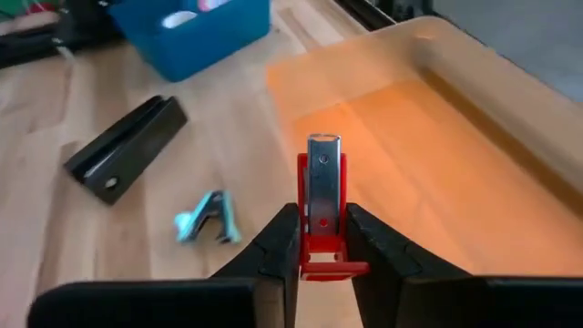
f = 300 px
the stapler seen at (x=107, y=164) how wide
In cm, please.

About 5.3 centimetres

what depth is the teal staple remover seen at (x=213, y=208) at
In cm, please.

About 24.3 centimetres

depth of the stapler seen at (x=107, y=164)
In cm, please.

About 25.9 centimetres

